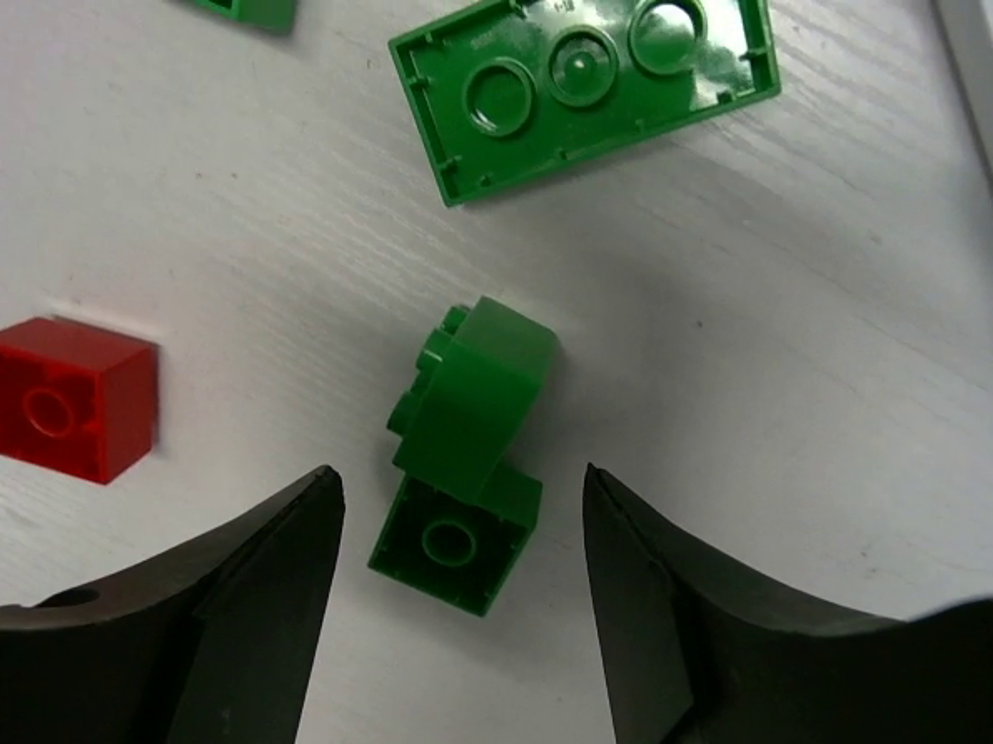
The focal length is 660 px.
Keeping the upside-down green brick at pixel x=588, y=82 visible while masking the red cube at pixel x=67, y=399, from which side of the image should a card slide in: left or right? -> left
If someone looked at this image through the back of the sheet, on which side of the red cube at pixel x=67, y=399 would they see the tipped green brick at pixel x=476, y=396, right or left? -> left
